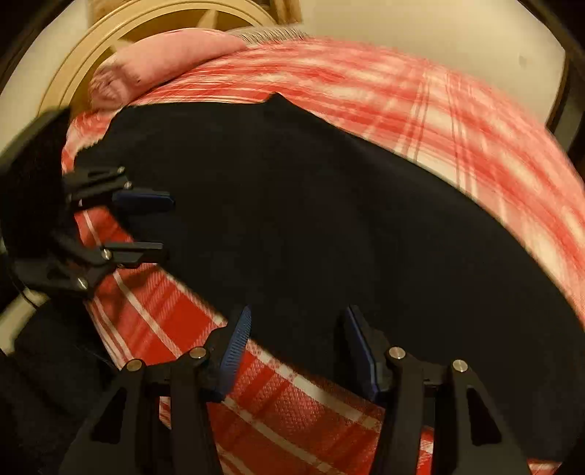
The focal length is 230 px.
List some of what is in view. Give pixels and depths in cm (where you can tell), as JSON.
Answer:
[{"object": "pink pillow", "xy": [164, 69]}, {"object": "pants", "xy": [329, 219], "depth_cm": 15.3}]

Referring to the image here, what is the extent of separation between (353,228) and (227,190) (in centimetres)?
10.4

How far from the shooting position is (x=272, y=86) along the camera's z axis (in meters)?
0.325

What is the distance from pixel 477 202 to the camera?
0.158 metres

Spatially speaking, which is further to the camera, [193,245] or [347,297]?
[193,245]

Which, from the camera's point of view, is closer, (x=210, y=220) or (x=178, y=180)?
(x=210, y=220)

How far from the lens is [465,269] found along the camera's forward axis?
0.126 metres

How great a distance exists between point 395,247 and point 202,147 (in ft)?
0.691

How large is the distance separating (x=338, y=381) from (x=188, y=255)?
0.131m

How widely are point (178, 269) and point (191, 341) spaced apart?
0.178 feet

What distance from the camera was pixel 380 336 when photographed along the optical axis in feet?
0.283

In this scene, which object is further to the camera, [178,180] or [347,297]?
[178,180]

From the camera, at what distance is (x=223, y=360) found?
74 mm

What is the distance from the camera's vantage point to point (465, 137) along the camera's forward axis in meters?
0.226

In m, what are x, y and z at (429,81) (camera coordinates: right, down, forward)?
(0.361, -0.456, 0.390)

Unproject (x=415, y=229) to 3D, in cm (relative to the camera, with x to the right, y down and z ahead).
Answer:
(8.6, -1.6, 14.4)

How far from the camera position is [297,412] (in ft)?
0.343

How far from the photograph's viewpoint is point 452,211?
0.490ft
